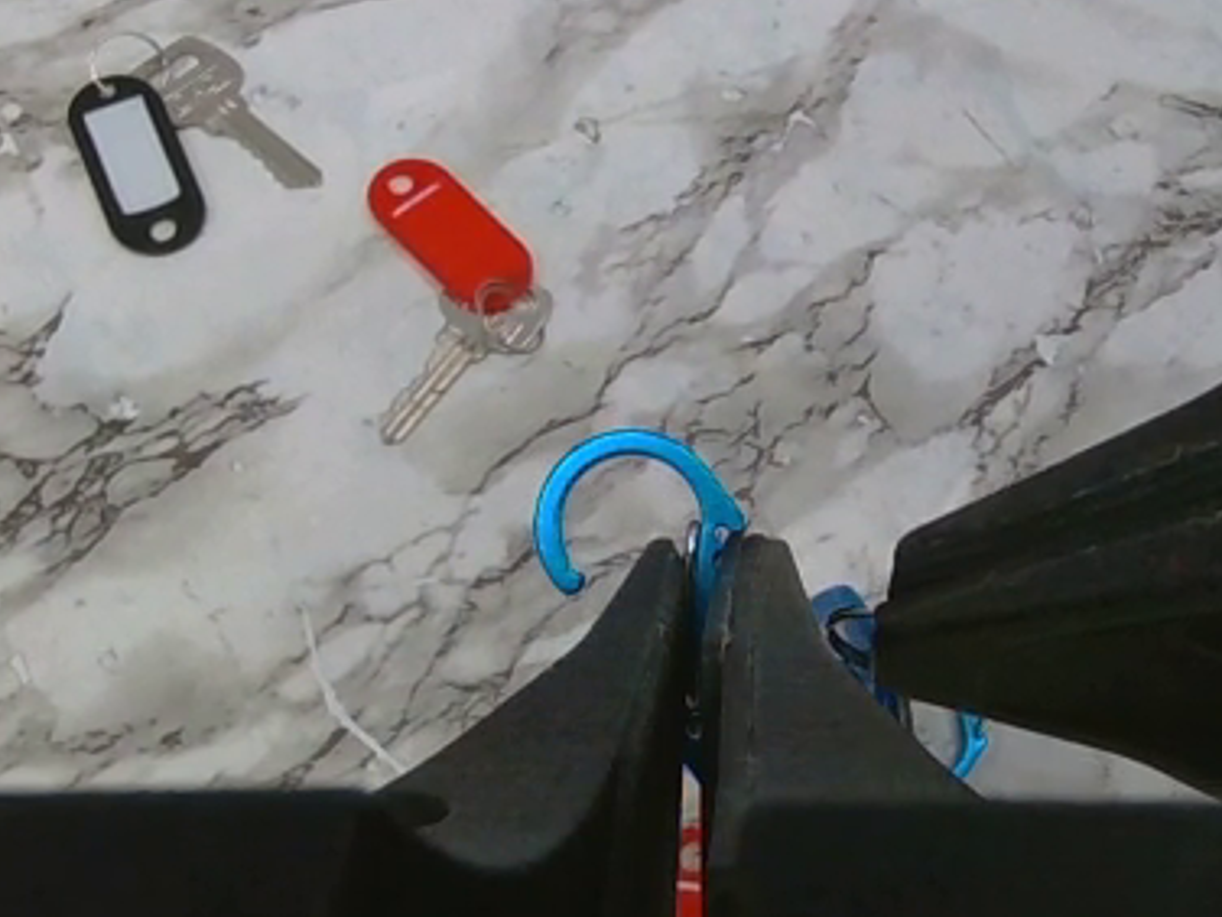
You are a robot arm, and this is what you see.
- Consider the blue clip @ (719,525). Is the red-tagged key to its right or its left in the image?
= left
- Does the red-tagged key span less than 0.05 meters in width? True or false?
= true
- Does the blue clip have to move farther from or closer to the camera to get to the red-tagged key?
= farther
- Tell me whether the blue clip needs to go down or up in the image to reach the red-tagged key.
= up
